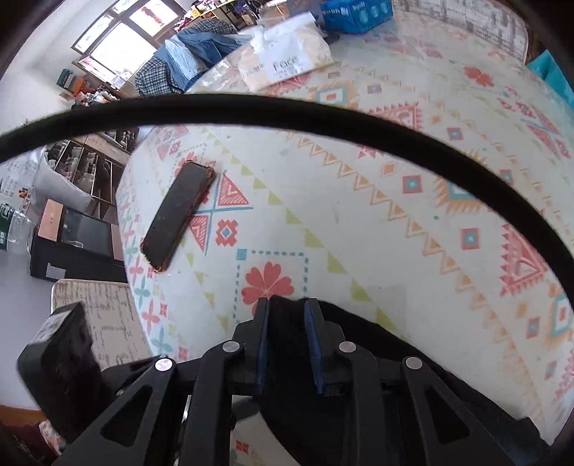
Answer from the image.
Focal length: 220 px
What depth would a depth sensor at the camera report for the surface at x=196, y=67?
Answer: 51.7 centimetres
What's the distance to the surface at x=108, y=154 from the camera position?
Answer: 170.1 centimetres
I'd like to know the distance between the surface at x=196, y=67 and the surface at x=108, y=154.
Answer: 207.1 centimetres
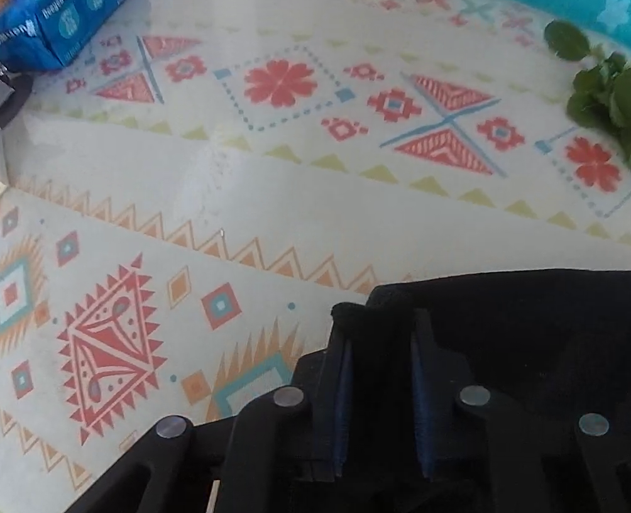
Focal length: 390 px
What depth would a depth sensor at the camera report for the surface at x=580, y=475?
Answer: 5.1 centimetres
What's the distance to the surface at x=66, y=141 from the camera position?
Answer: 24.6 centimetres
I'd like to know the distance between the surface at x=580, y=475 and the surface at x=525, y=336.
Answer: 8.4 centimetres
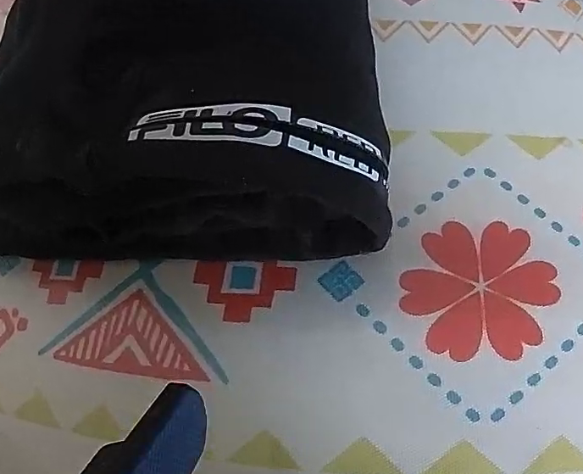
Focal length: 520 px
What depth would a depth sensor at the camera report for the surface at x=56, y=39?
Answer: 17.9 centimetres
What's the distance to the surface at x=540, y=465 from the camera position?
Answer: 13.5 centimetres
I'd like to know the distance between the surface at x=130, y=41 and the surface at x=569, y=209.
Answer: 17.2 centimetres
